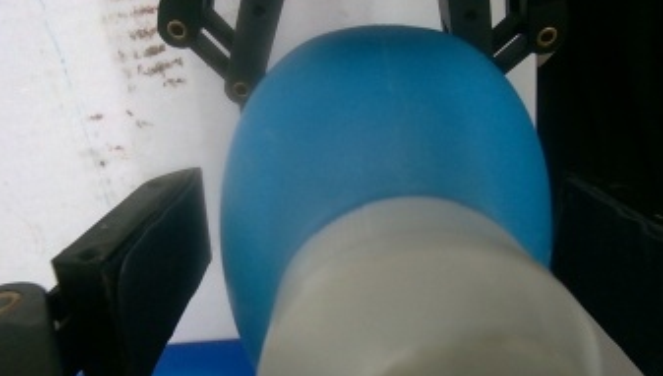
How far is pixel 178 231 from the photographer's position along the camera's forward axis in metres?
0.090

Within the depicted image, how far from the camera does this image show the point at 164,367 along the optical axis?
0.315 metres

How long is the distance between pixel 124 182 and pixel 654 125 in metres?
0.430

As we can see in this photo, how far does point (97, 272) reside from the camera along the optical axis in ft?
0.219

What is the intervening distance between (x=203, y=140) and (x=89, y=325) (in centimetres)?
22.8

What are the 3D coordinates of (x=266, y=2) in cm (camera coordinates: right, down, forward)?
(-1.6, -4.7, 10.6)

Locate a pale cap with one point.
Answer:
(421, 325)

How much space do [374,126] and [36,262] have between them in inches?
13.41

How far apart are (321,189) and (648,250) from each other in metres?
0.055

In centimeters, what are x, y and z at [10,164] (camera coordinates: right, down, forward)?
(-22.0, -1.6, 29.4)

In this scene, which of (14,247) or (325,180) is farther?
(14,247)

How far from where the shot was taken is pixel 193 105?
0.279 metres

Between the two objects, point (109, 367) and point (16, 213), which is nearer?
point (109, 367)

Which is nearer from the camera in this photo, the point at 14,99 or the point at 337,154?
the point at 337,154

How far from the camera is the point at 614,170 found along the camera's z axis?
39.7 cm

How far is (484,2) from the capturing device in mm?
95

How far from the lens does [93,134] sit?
0.286 meters

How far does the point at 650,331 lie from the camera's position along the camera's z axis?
0.070m

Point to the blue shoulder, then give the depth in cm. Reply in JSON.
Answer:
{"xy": [382, 138], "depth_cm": 7.1}
